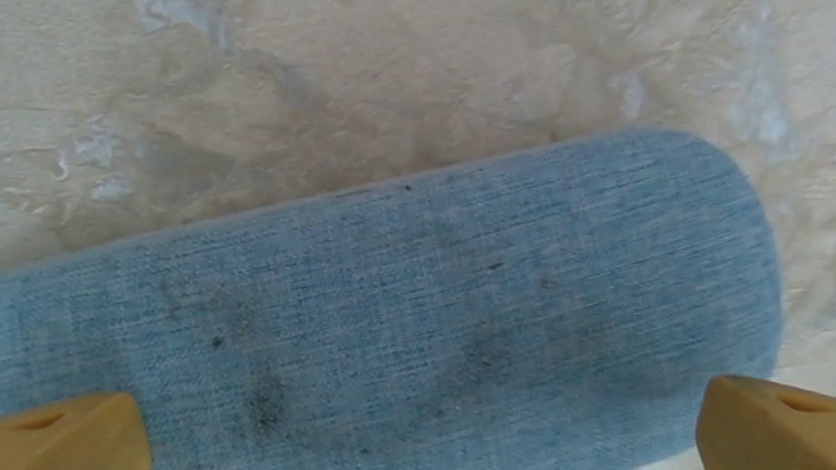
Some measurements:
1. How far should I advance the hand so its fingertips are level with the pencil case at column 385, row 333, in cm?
Around 1.0 cm forward.
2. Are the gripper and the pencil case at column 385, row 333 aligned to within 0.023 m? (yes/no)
yes
